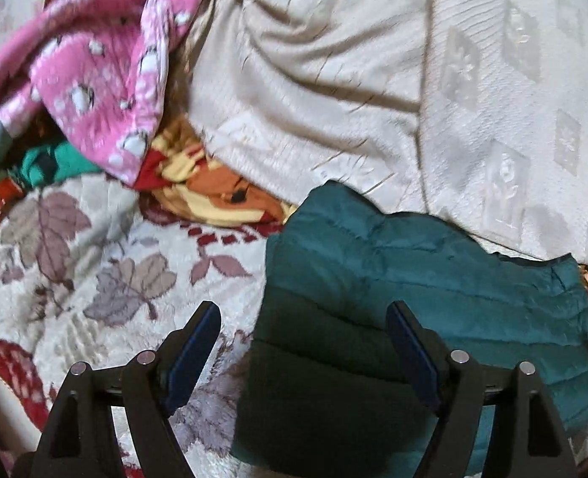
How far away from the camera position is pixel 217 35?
0.39 meters

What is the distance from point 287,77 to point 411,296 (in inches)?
15.94

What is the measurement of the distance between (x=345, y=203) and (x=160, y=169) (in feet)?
0.93

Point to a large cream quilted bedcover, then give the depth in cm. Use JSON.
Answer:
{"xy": [388, 78], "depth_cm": 35.7}

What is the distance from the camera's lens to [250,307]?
0.25 meters

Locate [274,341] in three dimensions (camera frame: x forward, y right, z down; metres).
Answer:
(0.145, -0.012, 0.061)

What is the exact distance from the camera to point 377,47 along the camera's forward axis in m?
0.34

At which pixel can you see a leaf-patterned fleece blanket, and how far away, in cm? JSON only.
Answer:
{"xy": [93, 256], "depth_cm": 28.4}

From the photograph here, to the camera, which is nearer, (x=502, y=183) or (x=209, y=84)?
(x=502, y=183)

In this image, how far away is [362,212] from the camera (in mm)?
225

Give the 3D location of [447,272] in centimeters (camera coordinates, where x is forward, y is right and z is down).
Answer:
(17.6, 11.8, 2.7)

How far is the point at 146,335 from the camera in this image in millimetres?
217

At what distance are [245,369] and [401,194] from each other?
1.090ft

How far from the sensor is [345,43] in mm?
343

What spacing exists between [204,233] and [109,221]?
149 mm

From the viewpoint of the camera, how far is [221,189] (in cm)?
36.5

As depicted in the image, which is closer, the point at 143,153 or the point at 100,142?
the point at 100,142

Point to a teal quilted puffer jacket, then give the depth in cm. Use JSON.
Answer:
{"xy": [431, 289], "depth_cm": 16.5}

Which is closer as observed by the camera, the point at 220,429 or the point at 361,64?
the point at 220,429

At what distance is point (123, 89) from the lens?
1.100 ft
